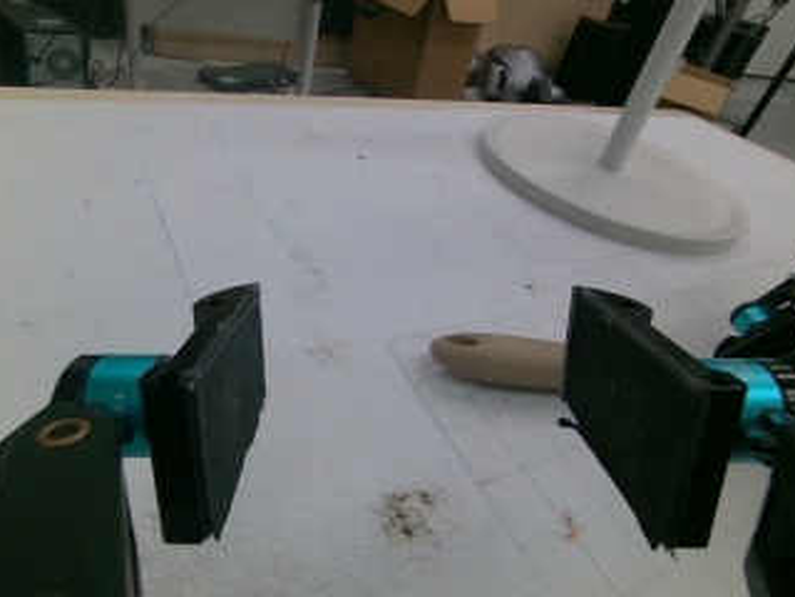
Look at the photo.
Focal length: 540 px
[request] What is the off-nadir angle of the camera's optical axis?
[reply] Approx. 54°.
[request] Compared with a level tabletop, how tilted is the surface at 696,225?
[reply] Approx. 1°.
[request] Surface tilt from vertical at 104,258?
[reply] Approx. 90°.
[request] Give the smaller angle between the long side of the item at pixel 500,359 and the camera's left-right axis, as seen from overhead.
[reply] Approx. 5°.
